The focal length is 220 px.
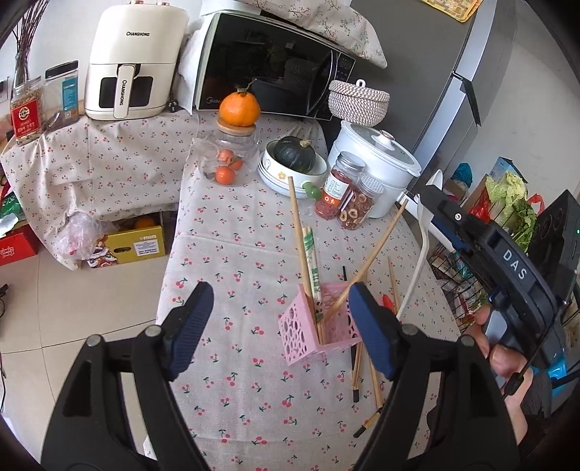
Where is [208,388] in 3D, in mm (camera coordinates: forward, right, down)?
(199, -82, 186)

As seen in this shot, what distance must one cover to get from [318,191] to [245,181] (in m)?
0.166

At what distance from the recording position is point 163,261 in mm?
623

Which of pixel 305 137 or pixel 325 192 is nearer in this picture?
pixel 325 192

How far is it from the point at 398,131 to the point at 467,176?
2125 mm

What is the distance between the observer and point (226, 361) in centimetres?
23.1

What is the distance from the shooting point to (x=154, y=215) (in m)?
0.588

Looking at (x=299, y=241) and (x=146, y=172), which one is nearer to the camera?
(x=299, y=241)

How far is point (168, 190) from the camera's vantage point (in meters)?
0.552

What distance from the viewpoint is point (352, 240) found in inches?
18.35

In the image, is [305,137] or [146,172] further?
[305,137]

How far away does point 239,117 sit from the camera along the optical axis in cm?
37.4

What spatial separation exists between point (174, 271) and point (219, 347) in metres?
0.128

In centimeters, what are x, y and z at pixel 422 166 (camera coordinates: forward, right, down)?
(61.4, 47.5, -20.5)

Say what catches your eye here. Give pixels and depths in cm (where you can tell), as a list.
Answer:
- spoon [422, 250]
- air fryer [132, 65]: 26.9 cm
- dark squash [295, 159]: 45.7 cm
- wire vegetable rack [508, 207]
- pink perforated holder [311, 330]: 19.5 cm
- white pot [377, 163]: 42.4 cm

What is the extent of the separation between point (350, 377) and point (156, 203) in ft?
1.913

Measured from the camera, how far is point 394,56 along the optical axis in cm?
54.3

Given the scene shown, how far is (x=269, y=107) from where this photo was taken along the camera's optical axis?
1.761 ft
